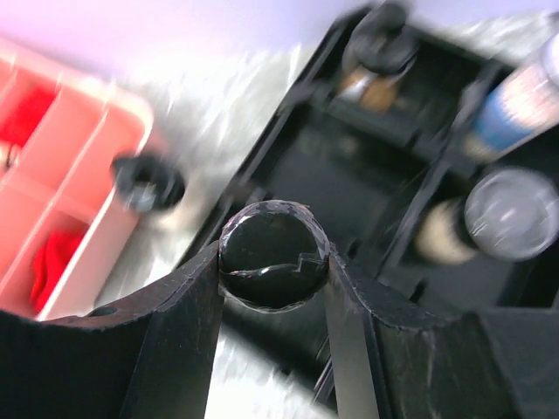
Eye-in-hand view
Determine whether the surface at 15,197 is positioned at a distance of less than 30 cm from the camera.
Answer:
Nope
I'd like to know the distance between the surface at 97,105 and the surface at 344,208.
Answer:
Approximately 29.5 cm.
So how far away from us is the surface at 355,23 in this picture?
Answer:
The camera is 38.0 cm from the surface at 355,23.
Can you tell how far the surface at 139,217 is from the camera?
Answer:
About 38.8 cm from the camera.
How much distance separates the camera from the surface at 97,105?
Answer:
Estimated at 37.2 cm.
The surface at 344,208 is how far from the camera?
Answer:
Looks like 38.6 cm.
